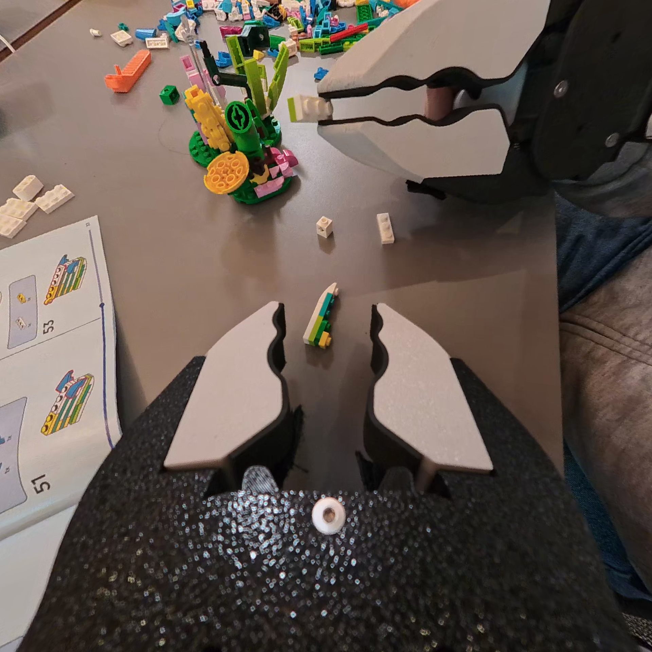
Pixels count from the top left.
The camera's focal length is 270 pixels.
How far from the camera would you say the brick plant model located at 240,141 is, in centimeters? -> 17.2 cm.
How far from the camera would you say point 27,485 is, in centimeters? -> 12.7 cm.
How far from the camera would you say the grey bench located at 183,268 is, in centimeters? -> 18.7 cm.
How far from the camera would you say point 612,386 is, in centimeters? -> 19.2 cm.
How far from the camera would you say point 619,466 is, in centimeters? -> 18.1 cm.
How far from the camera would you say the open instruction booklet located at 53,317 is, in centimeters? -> 17.5 cm.
